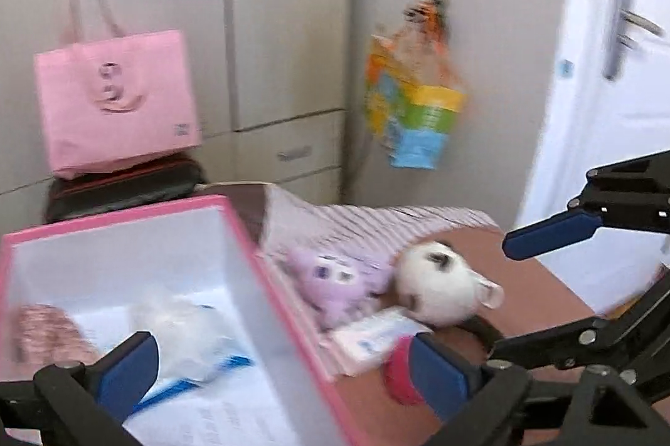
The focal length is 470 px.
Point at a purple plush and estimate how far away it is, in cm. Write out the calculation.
Position in the image: (334, 282)
Endpoints: (298, 287), (382, 292)
Size in pixels = sqrt((382 - 298)**2 + (292 - 287)**2) = 84 px
Physical size ~ 8.4 cm
Depth = focal length * physical size / size in pixels = 470 * 8.4 / 84 = 47.0 cm
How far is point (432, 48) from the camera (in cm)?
87.7
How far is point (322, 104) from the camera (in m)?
1.262
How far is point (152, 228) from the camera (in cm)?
40.4
